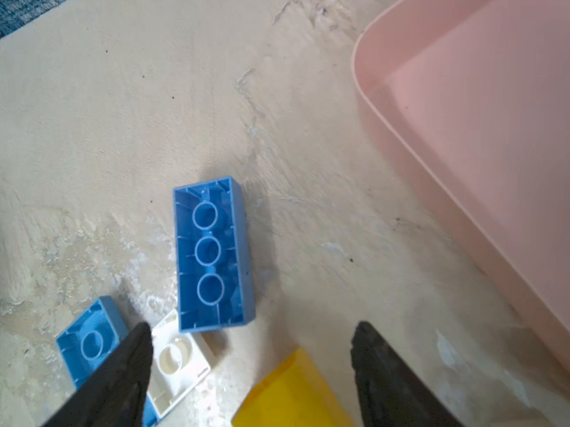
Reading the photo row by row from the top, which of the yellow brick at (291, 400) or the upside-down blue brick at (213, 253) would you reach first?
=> The upside-down blue brick
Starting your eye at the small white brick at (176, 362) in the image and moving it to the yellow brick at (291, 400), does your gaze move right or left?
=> Right
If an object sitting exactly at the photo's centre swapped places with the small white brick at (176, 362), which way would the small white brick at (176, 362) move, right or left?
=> Right
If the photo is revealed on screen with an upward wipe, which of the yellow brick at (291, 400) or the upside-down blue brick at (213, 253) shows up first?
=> The yellow brick
